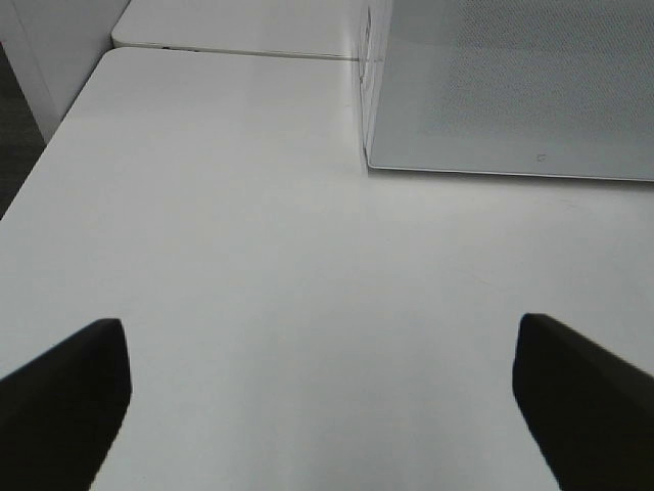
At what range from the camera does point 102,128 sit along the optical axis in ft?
1.83

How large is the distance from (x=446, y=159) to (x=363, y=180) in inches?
3.29

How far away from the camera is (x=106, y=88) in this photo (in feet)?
2.00

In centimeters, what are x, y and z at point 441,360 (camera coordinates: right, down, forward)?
(8.8, 10.3, 38.0)

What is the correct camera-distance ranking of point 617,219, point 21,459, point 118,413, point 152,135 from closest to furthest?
1. point 21,459
2. point 118,413
3. point 617,219
4. point 152,135

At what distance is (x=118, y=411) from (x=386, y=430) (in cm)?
26.5

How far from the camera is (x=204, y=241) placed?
451 mm

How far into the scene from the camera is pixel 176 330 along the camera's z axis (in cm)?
39.0

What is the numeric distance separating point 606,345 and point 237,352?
28.2 cm

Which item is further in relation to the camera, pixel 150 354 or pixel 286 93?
pixel 286 93

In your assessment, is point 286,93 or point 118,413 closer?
point 118,413

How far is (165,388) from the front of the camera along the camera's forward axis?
0.36m

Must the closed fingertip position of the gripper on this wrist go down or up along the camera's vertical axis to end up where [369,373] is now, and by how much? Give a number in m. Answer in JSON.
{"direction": "down", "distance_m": 0.079}

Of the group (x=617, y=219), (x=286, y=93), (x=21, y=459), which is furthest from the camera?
(x=286, y=93)

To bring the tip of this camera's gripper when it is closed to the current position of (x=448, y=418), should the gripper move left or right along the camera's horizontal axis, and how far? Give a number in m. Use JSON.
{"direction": "right", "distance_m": 0.085}

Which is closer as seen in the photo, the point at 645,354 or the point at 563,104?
the point at 645,354

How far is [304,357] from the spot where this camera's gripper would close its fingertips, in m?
0.27

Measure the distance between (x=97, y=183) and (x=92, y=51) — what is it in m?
0.23

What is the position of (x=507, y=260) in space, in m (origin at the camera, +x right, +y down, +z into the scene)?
(0.160, 0.033, 0.444)

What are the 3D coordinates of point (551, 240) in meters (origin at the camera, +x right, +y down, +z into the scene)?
(0.204, 0.016, 0.459)

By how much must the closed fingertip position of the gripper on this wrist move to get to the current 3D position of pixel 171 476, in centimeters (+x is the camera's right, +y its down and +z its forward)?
(-9.7, 12.7, 19.9)

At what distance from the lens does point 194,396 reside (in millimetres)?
355

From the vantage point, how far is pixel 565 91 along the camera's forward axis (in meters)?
0.43

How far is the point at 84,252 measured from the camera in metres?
0.44

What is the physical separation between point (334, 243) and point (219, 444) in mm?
191

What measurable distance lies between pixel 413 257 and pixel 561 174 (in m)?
0.18

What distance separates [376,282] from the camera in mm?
426
